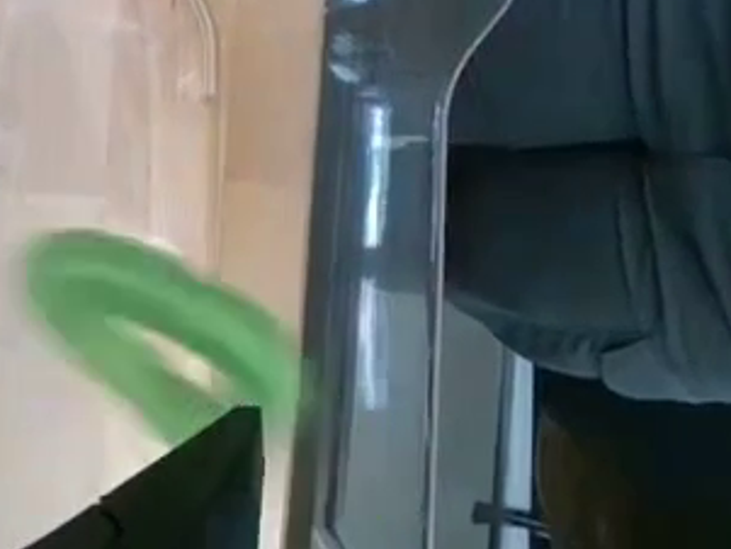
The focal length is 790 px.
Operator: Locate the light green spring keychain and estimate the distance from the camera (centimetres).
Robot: (159,341), 24.9 cm
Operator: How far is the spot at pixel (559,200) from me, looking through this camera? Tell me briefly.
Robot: 66.4 cm.
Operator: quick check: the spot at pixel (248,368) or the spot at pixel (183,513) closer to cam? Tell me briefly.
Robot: The spot at pixel (183,513).
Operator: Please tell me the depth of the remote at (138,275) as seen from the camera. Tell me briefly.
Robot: I can't see the remote here.
